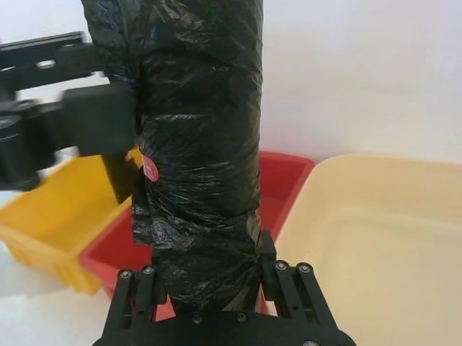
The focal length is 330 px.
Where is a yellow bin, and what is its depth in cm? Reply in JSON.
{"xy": [46, 224], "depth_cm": 49.0}
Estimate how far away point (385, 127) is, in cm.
36.5
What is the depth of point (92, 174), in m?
0.551
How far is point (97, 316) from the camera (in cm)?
35.1
